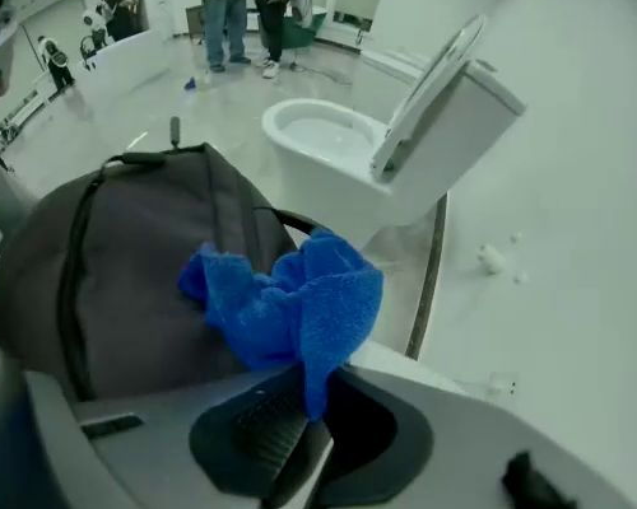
Distance of the spot at pixel <433, 358> relative to the spot at pixel <306, 102> (millimetres)? Answer: 1021
please estimate depth for the spot at pixel <414, 103>
(in millimetres) Answer: 284
From this vantage point, how far off is the spot at pixel <306, 102> (millimetres)? Answer: 626
Now determine: the spot at pixel <419, 285> or the spot at pixel <468, 247>, which is farther from the camera? Answer: spot at pixel <419, 285>
Which is the more faraway one, the spot at pixel <433, 358> or the spot at pixel <339, 230>? Answer: spot at pixel <339, 230>
How far does the spot at pixel <306, 209> lie from the point of view of this shot (millimetres)? Answer: 754
